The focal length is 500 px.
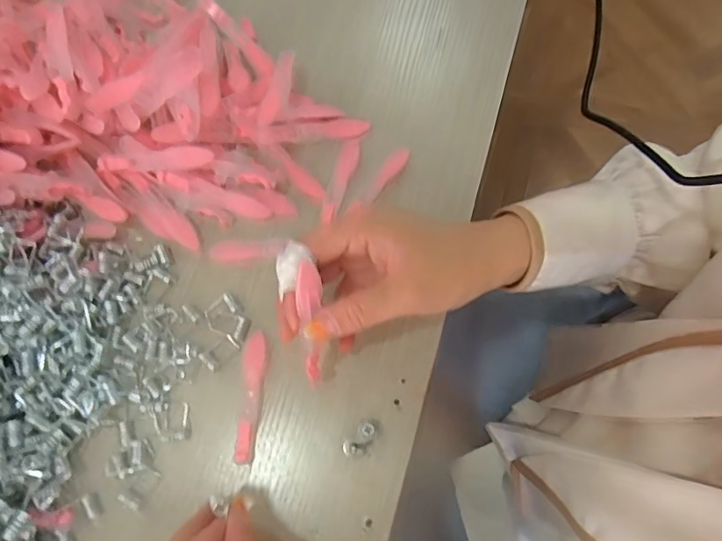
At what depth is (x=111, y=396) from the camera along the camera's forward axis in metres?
0.305

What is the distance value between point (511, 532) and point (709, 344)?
0.877ft

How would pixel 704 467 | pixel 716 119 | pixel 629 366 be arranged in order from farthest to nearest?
pixel 716 119 > pixel 629 366 > pixel 704 467

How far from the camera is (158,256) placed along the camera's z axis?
13.42 inches

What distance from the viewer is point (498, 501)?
44.2 centimetres

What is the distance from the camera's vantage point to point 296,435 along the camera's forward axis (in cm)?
30.6

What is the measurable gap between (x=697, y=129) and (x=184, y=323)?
1.249 meters

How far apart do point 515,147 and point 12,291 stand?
1043mm

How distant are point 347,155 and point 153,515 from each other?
0.258 m

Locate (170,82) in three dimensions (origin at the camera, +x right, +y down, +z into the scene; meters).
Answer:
(-0.126, -0.125, 0.341)

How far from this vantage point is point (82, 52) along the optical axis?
1.166 ft

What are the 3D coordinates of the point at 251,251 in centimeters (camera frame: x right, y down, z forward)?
(-7.3, -1.3, 33.9)

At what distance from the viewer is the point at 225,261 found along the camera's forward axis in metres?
0.340

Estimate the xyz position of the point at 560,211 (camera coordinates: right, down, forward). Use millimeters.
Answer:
(119, -35, 294)

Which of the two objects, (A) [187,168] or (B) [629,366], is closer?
(B) [629,366]

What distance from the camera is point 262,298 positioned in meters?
0.329

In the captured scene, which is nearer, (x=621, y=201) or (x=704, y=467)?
(x=704, y=467)

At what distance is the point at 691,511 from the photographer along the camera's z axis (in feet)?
0.652

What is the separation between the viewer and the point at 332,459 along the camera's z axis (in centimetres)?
30.1

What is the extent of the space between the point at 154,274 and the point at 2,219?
0.310ft

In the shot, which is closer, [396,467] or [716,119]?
[396,467]

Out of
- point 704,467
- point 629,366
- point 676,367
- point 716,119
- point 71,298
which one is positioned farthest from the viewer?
point 716,119

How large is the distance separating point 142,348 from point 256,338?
0.070 metres
